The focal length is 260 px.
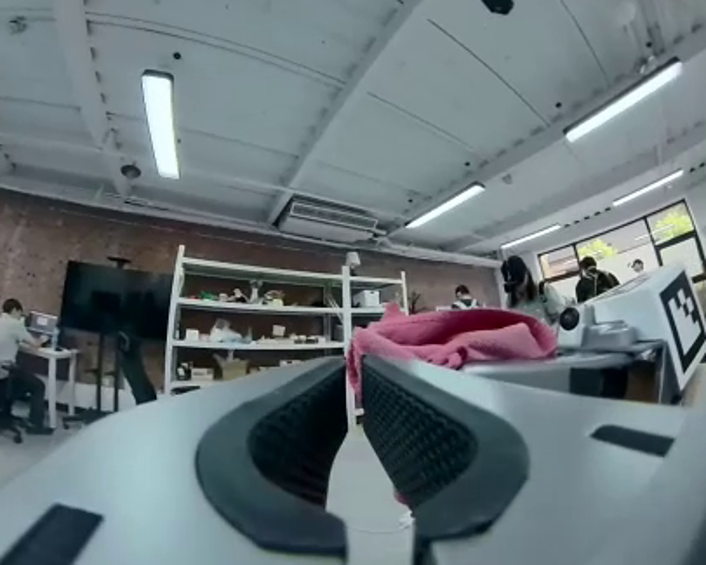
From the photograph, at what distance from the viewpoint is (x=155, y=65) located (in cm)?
126.5

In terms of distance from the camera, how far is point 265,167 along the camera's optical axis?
2.751m

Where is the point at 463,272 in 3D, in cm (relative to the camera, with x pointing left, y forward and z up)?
(-256.2, 584.2, 19.5)

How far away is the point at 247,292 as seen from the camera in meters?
3.379

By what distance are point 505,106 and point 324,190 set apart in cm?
231.6

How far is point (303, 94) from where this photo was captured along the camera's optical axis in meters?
1.769

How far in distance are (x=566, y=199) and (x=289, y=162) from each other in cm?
425.8

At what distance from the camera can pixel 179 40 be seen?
3.696ft

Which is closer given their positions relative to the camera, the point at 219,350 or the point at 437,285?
the point at 219,350

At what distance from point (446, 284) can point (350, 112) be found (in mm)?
4398

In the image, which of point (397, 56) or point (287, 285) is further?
point (287, 285)

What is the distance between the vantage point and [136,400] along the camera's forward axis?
61.42 inches

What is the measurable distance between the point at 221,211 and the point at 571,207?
5599 millimetres

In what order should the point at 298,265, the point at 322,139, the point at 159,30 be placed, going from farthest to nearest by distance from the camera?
the point at 298,265 → the point at 322,139 → the point at 159,30

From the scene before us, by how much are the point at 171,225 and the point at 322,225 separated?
215.6 centimetres

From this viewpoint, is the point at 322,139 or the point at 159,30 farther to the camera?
the point at 322,139

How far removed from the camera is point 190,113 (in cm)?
182.1

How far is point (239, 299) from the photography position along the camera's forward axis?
2956mm

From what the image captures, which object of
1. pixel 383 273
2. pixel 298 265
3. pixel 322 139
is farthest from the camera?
pixel 383 273

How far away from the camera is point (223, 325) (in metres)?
2.730

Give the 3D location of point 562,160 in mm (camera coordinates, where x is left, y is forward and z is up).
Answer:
(-2730, 2602, 1469)

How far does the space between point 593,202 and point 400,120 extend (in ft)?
14.487

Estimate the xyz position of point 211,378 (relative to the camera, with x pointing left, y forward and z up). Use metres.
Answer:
(1.528, 2.657, -1.085)
